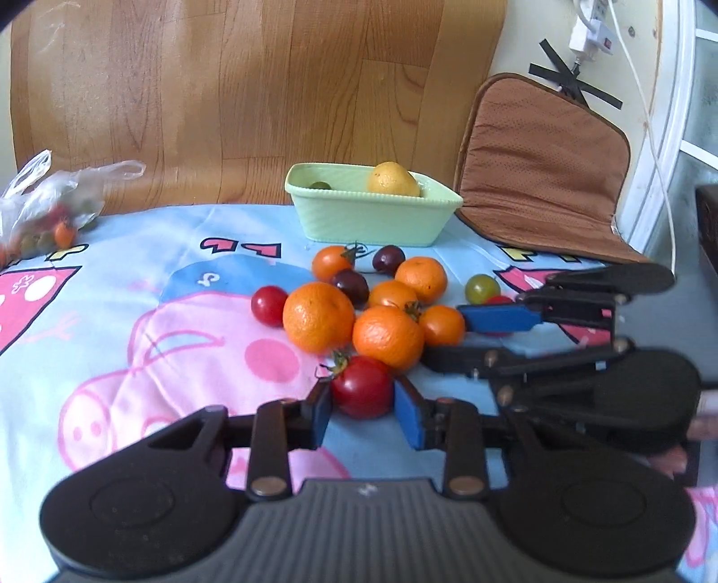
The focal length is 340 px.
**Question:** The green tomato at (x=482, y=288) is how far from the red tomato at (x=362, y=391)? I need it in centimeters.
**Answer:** 14

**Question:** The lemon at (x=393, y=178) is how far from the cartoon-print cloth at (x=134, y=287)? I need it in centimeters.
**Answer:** 29

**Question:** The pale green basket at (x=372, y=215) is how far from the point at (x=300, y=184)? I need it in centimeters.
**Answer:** 14

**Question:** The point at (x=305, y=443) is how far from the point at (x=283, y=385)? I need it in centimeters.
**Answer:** 7

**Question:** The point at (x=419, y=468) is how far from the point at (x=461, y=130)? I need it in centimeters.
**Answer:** 44

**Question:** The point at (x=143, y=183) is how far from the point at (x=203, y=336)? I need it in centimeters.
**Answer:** 33

